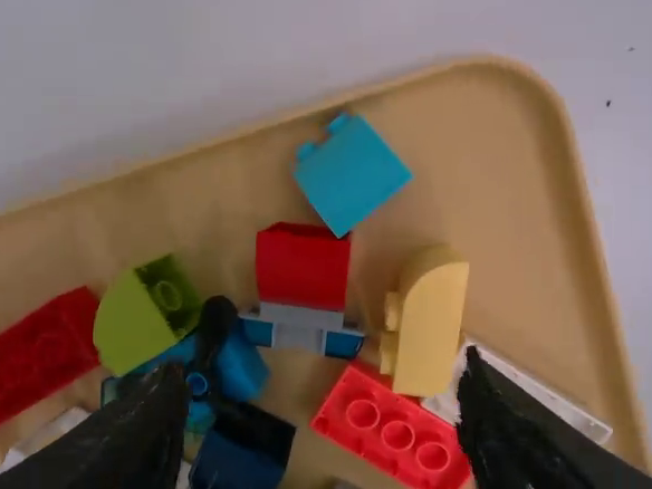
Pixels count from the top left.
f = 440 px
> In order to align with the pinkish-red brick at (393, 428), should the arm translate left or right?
right
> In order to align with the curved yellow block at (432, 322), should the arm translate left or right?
right
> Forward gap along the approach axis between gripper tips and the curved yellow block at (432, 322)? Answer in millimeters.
around 47mm
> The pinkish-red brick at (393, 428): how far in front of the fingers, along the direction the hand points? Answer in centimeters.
around 5.1cm
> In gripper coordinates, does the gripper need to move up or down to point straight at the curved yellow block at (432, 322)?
down
